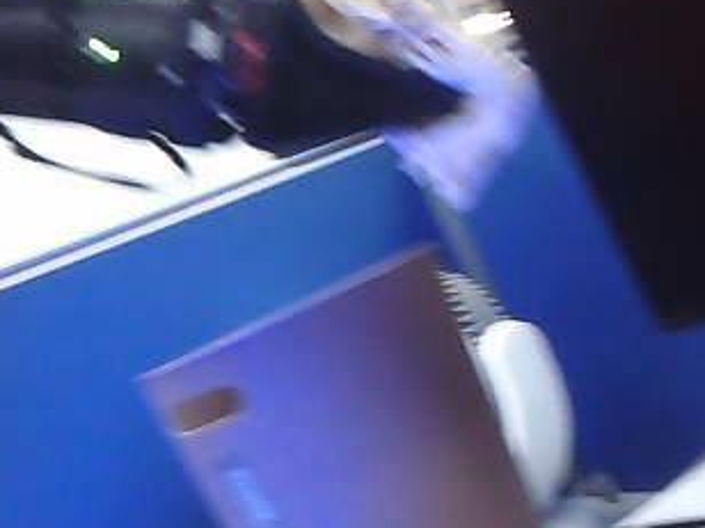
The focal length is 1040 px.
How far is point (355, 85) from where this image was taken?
15.99 inches

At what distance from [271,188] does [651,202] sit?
443 millimetres

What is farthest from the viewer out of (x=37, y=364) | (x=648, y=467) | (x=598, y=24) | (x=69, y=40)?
(x=648, y=467)

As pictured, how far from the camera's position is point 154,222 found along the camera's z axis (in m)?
0.953

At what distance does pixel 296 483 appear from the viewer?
54.7 centimetres

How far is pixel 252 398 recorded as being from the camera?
0.544 meters

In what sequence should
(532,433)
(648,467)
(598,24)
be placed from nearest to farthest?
1. (598,24)
2. (532,433)
3. (648,467)

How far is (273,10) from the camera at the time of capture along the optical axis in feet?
1.299

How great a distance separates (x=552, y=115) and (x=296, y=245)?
37.5 cm

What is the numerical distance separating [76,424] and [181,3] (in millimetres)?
564

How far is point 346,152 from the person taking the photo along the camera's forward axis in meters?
1.079

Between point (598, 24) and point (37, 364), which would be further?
point (37, 364)

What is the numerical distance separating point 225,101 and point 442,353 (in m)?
0.228

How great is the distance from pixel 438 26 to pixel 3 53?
0.553 ft

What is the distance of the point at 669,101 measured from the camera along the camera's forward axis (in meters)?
0.629

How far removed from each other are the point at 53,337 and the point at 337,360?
42.2cm

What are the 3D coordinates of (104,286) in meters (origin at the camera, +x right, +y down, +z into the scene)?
(-0.218, 0.020, 0.915)

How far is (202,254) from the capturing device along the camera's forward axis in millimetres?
970

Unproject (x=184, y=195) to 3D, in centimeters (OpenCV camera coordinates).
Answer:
(-15.6, -6.3, 97.4)

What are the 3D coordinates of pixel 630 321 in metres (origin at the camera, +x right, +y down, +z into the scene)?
(0.255, 0.053, 0.950)

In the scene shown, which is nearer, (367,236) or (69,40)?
(69,40)

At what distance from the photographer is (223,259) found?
3.211ft
